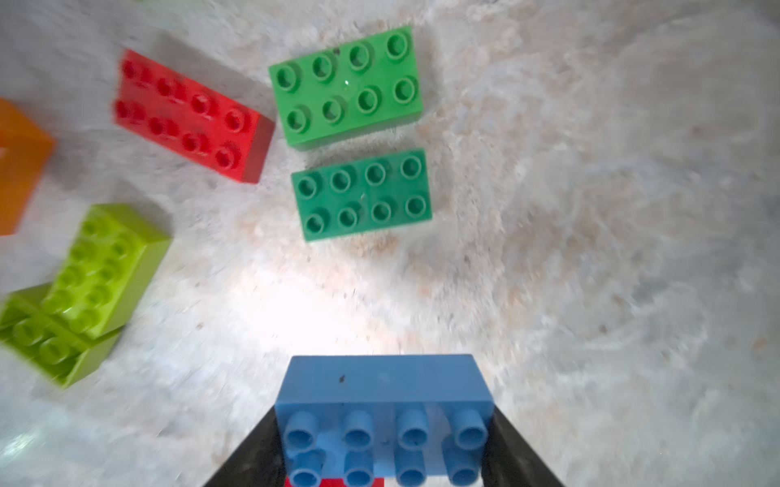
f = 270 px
Assuming the lens faces north, is the light blue lego brick at (x=381, y=417) east or west of the red brick at (x=189, y=117)? Answer in JSON.

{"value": "east"}

If the dark green brick at (x=362, y=195) is ranked as less distant from the camera than the light blue lego brick at (x=381, y=417), is that ranking wrong or correct? Answer in JSON.

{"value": "wrong"}

If a tool sweeps the light blue lego brick at (x=381, y=417) rightward in the camera image, does the light blue lego brick at (x=381, y=417) get closer to the red brick at (x=189, y=117)? Answer in JSON.

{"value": "no"}

